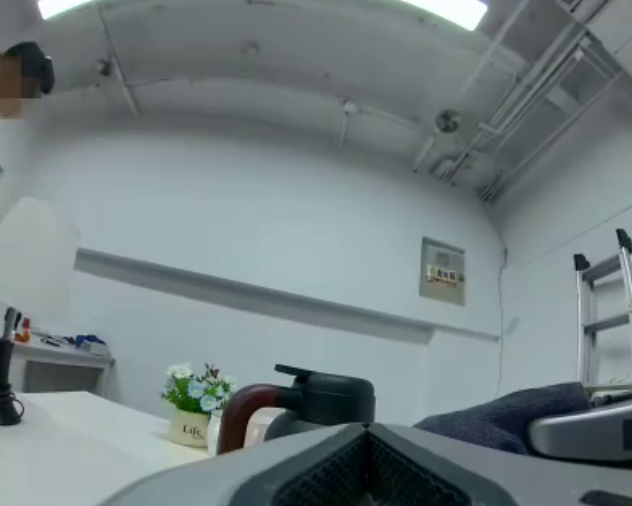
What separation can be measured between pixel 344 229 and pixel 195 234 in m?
1.159

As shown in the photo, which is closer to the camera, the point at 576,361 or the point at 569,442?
the point at 569,442

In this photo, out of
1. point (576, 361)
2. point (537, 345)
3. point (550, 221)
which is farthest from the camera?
point (550, 221)

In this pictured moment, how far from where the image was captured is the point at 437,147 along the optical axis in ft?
7.365

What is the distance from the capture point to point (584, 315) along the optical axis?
0.946m

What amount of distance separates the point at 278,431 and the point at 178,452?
37.9 centimetres

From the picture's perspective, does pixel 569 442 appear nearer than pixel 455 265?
Yes

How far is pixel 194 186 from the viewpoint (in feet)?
6.778

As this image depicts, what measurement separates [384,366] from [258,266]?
1206 millimetres

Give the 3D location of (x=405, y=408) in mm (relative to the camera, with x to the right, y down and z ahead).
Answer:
(652, 1167, 1499)

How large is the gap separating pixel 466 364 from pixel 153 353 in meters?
2.467

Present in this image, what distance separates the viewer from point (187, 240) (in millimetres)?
1849

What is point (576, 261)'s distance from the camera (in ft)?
3.706

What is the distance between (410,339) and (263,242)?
1.382m

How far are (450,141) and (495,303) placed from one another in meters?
1.670

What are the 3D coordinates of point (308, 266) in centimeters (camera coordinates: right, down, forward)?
(-5.6, 10.1, 184.4)

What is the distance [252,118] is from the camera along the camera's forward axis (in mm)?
2437

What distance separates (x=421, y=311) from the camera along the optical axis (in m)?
1.777

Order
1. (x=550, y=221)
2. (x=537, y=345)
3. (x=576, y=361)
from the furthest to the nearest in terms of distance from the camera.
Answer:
(x=550, y=221)
(x=537, y=345)
(x=576, y=361)

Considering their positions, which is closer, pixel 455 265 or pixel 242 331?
pixel 242 331

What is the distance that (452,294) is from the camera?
1.882m

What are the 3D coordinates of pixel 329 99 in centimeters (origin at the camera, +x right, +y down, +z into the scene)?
(7.9, -139.2, 211.4)

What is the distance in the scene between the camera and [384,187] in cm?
227.7
